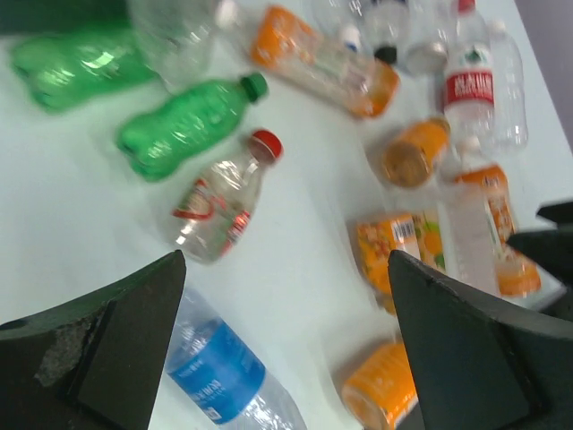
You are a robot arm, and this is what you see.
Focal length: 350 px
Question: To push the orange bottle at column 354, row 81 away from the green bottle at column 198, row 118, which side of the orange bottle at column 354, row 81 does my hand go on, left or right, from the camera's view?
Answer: Left

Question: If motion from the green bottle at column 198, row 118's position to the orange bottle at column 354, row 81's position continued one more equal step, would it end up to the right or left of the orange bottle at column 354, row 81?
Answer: Right

